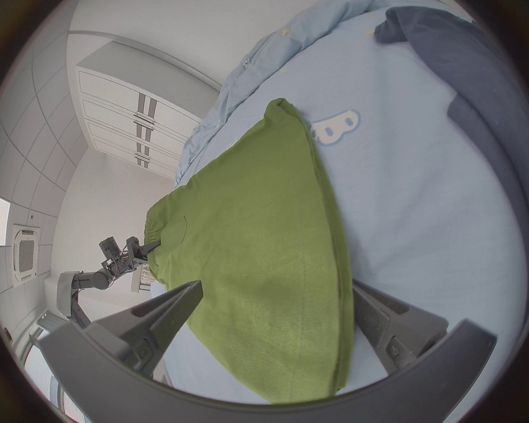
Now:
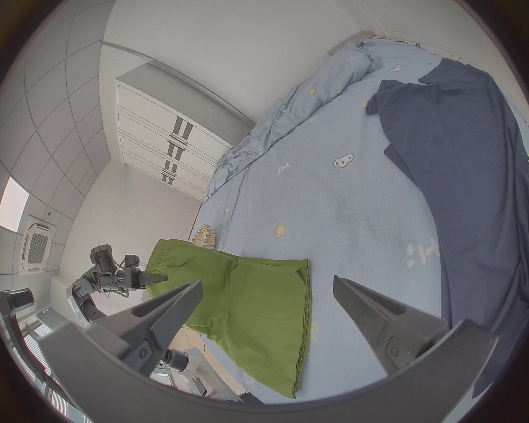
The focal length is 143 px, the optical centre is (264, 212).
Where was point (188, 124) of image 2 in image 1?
[152, 100]
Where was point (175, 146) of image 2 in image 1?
[143, 126]
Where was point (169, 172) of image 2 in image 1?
[142, 155]
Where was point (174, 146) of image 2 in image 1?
[142, 127]
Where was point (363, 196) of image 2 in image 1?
[383, 261]
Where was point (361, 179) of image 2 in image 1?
[383, 192]
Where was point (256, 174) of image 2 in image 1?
[209, 156]
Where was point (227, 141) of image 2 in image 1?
[198, 114]
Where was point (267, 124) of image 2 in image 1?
[229, 86]
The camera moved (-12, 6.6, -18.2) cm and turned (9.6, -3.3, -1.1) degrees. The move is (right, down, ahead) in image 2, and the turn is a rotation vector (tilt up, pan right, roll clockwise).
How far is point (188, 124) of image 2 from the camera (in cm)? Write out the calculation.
Same point in image 1: (152, 100)
Lens distortion: too large to triangulate
Estimated depth: about 118.7 cm
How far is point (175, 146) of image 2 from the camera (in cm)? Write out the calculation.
Same point in image 1: (143, 126)
Lens distortion: too large to triangulate
Estimated depth: about 146.0 cm
